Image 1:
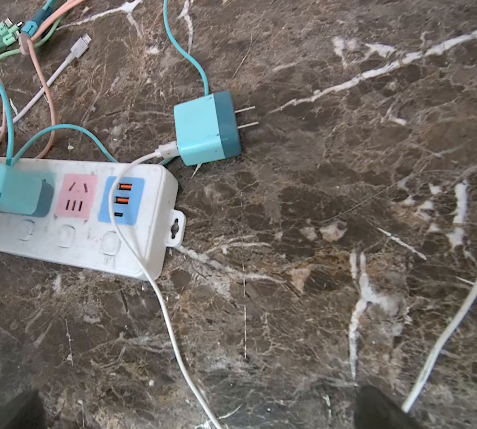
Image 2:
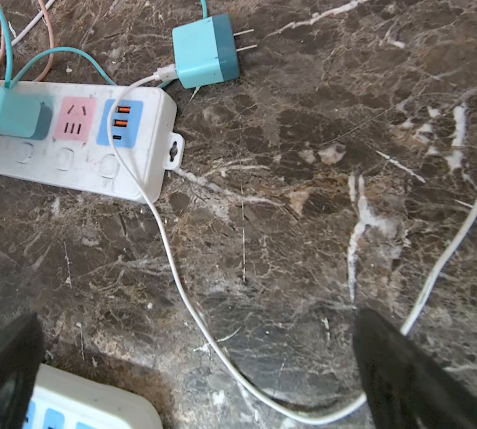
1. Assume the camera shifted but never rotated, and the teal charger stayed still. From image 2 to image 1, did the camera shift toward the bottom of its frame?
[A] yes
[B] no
B
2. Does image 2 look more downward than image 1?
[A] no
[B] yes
B
